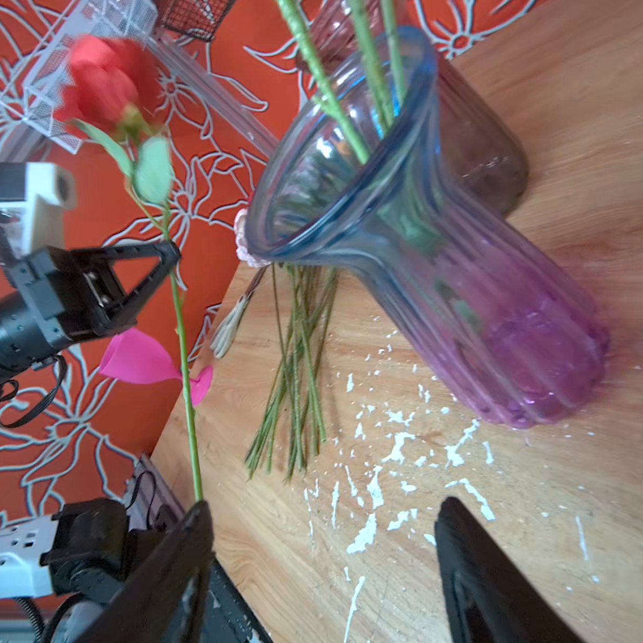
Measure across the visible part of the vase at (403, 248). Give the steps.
Actual size ≈ 21.5 cm
Endpoints: (311, 102), (516, 426)
Apparent size = √((516 − 311)² + (426 − 102)²) = 383 px
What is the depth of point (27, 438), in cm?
64.3
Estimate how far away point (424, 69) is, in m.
0.11
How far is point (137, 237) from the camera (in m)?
0.75
